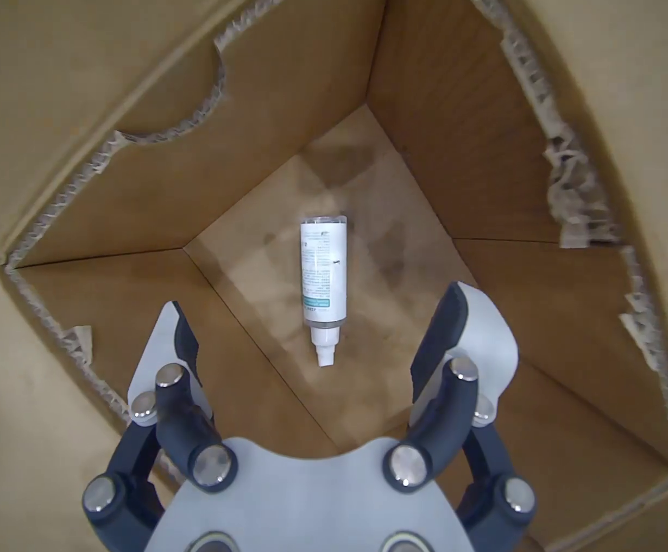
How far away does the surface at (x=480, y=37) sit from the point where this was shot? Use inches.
The camera is 3.6 inches from the surface at (x=480, y=37).

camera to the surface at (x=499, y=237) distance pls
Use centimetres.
17.4 centimetres, roughly.

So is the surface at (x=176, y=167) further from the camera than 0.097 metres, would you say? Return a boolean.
True

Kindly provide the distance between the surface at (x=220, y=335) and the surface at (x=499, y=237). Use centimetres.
Roughly 23.0 centimetres in a straight line.

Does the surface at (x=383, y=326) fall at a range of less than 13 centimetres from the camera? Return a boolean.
False

